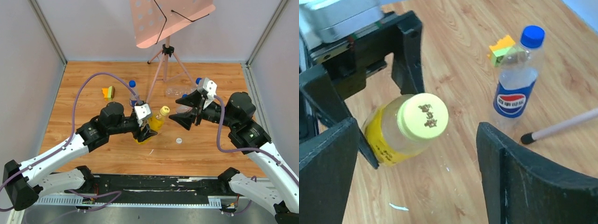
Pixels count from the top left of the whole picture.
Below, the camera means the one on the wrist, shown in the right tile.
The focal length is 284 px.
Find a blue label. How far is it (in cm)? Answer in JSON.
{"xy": [512, 99], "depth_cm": 45.5}
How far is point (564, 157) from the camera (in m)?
0.51
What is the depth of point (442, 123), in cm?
17.9
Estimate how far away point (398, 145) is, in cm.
21.9
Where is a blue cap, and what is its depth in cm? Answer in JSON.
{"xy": [532, 35], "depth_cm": 37.9}
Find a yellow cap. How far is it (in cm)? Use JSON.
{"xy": [423, 115], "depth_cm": 17.7}
